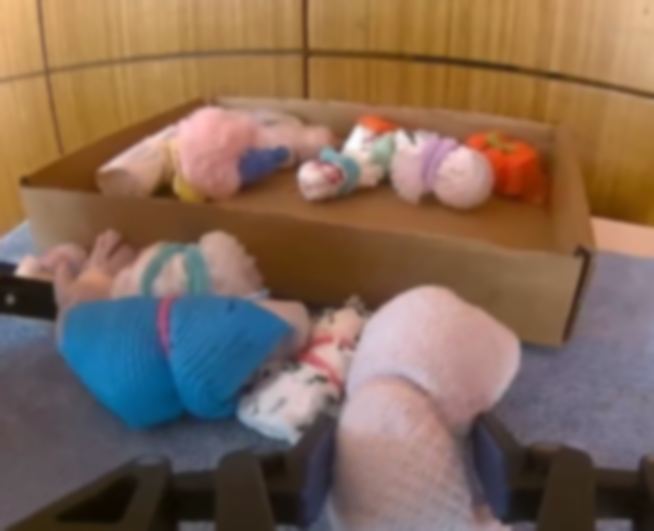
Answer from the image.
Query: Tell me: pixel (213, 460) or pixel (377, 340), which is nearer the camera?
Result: pixel (377, 340)
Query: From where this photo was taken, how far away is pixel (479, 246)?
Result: 195 mm
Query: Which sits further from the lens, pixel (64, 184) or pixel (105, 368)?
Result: pixel (64, 184)
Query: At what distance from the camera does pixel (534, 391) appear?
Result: 197 mm
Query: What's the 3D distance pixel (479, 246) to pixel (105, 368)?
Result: 148 mm
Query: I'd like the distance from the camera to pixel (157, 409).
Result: 178 mm
